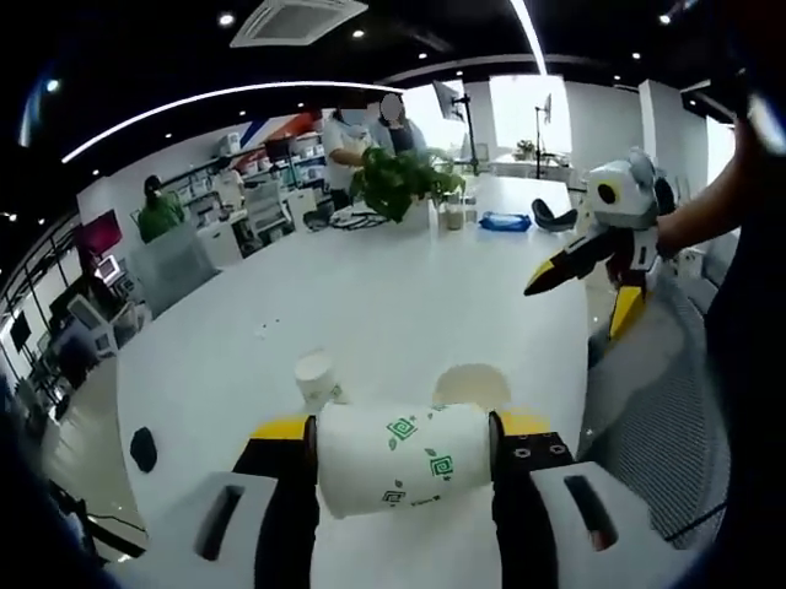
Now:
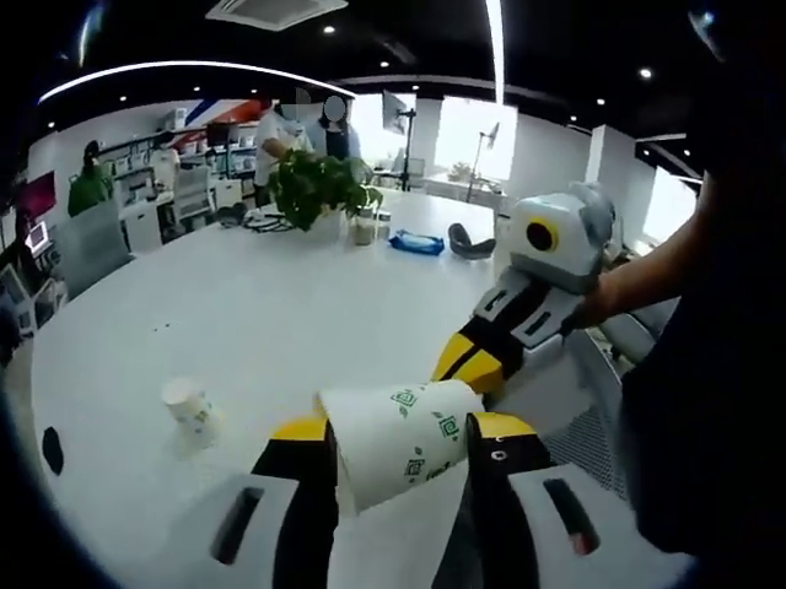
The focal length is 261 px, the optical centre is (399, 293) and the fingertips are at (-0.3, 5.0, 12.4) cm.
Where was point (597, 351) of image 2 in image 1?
[681, 295]
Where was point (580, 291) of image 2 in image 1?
[644, 226]
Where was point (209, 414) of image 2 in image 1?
[342, 389]
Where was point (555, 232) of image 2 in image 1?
[618, 189]
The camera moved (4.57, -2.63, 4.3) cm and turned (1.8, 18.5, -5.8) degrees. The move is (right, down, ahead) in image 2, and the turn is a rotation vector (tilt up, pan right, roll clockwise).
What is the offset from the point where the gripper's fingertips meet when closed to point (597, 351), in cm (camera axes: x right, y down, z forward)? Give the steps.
Match in image 1: (681, 295)
Lens distortion: too large to triangulate
Depth ≈ 23.6 cm
Right of the camera ≈ 23.4 cm
Down from the camera ≈ 6.9 cm
From the fingertips = (right, down, depth) − fingertips = (23.4, 6.9, 23.6) − (-0.3, 5.0, 12.4) = (23.7, 1.9, 11.2) cm
Would the fingertips close on that exact spot? no
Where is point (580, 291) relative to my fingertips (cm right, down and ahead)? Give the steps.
Match in image 1: (644, 226)
Lens distortion: too large to triangulate
Depth ≈ 16.5 cm
Right of the camera ≈ 13.9 cm
Down from the camera ≈ -0.2 cm
From the fingertips = (right, down, depth) − fingertips = (13.9, -0.2, 16.5) − (-0.3, 5.0, 12.4) = (14.2, -5.2, 4.1) cm
Would the fingertips close on that exact spot? no
